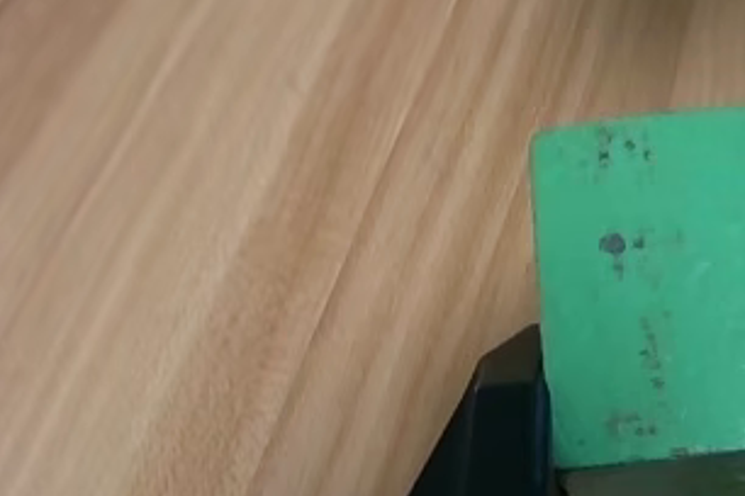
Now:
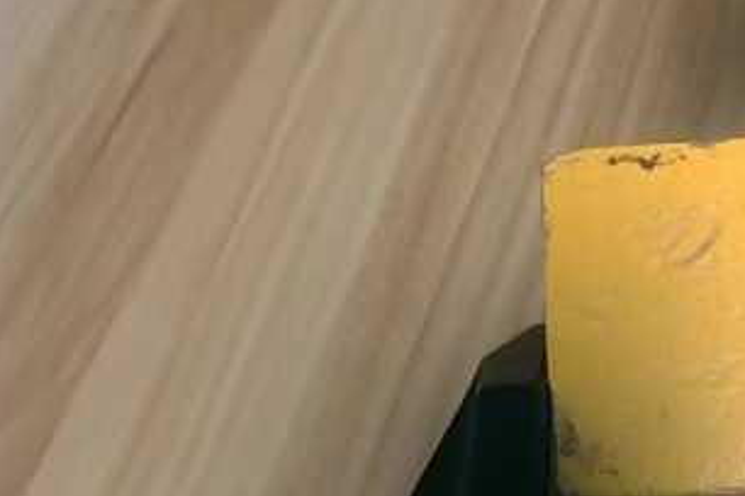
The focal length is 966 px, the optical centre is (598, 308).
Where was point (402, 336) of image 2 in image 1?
[310, 299]
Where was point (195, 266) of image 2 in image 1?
[45, 224]
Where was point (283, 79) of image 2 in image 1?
[169, 15]
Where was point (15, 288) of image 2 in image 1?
out of view
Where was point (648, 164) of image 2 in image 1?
moved
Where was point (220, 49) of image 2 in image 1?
out of view
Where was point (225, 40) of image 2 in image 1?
out of view
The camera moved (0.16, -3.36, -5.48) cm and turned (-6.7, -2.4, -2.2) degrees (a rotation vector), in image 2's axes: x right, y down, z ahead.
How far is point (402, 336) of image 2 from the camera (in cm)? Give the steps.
Same point in image 1: (310, 299)
Lens distortion: small
With the camera's turn undone = (310, 299) rotated by (6.7, 2.4, 2.2) degrees = (354, 176)
Parallax in y = 176 - 336 = -160 px
Pixels from centre = 176 - 308 = -132 px
Depth = (focal length * move down - pixels from centre * move ahead) / parallax = (966 * (-3.36) - (-132) * (-5.48)) / (-160) = (-3245.76 - 723.36) / (-160) = -3969.12 / (-160) = 24.8 cm
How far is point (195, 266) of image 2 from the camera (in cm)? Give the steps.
Same point in image 1: (45, 224)
Lens distortion: small
With the camera's turn undone = (45, 224) rotated by (6.7, 2.4, 2.2) degrees = (94, 91)
Parallax in y = 91 - 266 = -175 px
Pixels from centre = 91 - 308 = -217 px
Depth = (focal length * move down - pixels from centre * move ahead) / parallax = (966 * (-3.36) - (-217) * (-5.48)) / (-175) = (-3245.76 - 1189.16) / (-175) = -4434.92 / (-175) = 25.3 cm
